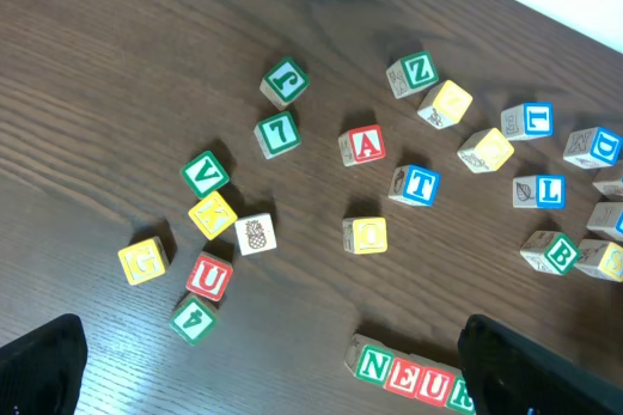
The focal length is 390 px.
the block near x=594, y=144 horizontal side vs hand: right
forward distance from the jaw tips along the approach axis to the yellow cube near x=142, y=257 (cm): 19
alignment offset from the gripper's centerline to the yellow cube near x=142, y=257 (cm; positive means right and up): -10, -11
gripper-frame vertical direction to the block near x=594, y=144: down
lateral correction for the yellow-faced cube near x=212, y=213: left
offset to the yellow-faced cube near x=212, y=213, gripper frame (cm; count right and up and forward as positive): -5, -8, 21
